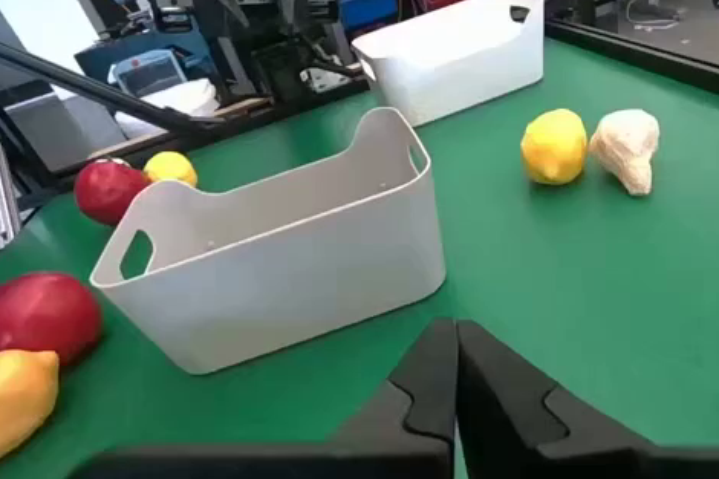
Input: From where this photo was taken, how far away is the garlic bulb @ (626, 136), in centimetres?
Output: 33.3
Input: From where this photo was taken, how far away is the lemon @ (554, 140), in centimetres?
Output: 34.8
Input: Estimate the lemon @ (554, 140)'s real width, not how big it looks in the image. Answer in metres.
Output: 0.046
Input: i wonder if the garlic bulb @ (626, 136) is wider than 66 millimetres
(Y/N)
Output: N
